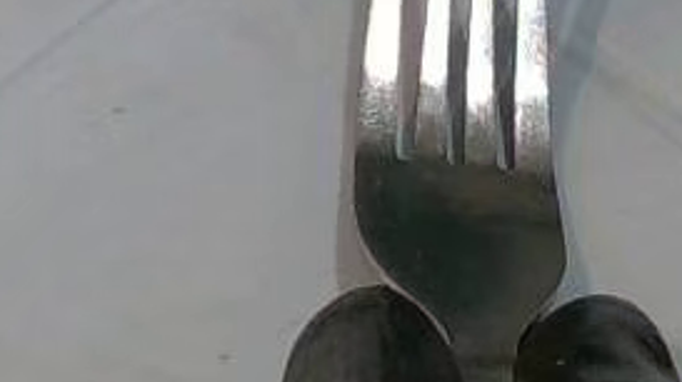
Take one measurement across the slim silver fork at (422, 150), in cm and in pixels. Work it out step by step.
Physical size ≈ 2.4 cm
Edge pixels: (355, 154), (549, 143)
Size in pixels = √((549 - 355)² + (154 - 143)²) = 194 px
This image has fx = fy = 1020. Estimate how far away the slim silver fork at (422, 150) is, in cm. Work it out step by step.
Distance = focal length × physical size / size in pixels = 1020 × 2.4 / 194 = 12.6 cm
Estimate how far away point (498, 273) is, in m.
0.114
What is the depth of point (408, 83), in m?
0.128
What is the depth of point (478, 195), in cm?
11.9
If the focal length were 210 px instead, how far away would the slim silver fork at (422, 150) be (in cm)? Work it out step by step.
Distance = focal length × physical size / size in pixels = 210 × 2.4 / 194 = 2.6 cm
